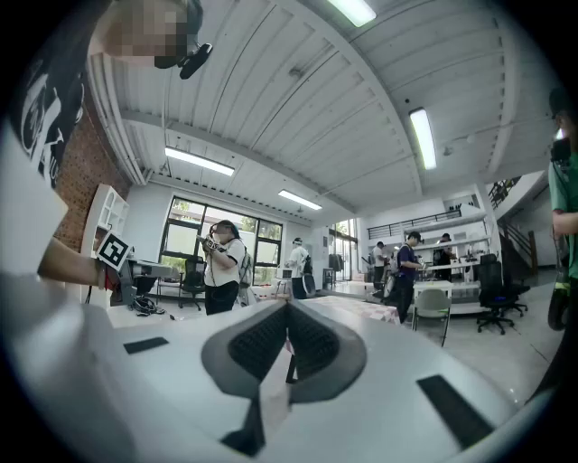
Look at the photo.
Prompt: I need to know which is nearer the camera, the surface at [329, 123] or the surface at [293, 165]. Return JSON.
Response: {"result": "surface at [329, 123]"}

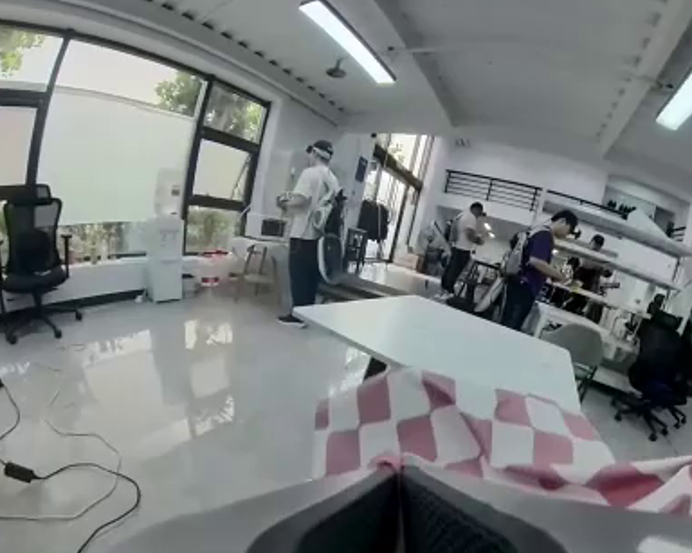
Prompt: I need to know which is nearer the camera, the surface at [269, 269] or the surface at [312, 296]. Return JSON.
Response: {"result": "surface at [312, 296]"}

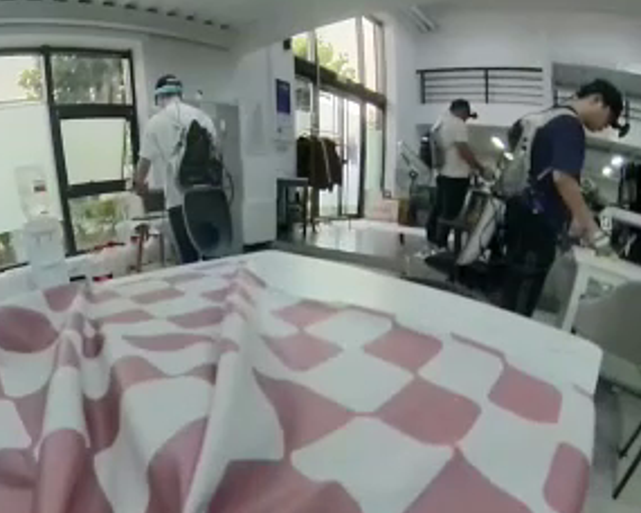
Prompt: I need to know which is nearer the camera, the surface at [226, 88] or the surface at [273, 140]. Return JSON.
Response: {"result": "surface at [226, 88]"}

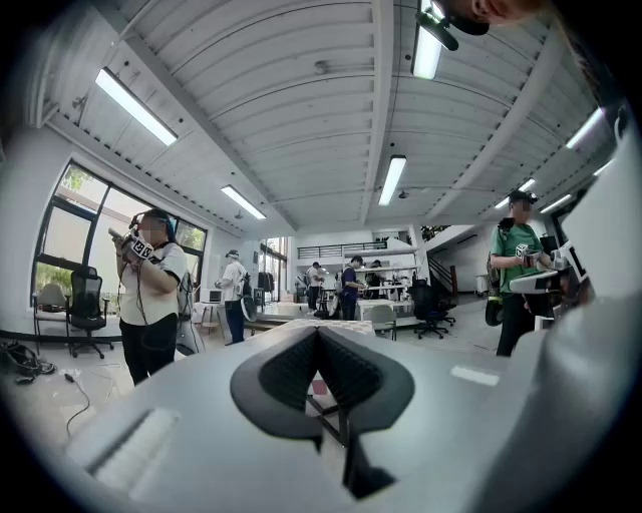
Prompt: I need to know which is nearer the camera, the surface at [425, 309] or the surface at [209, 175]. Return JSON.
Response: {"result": "surface at [209, 175]"}

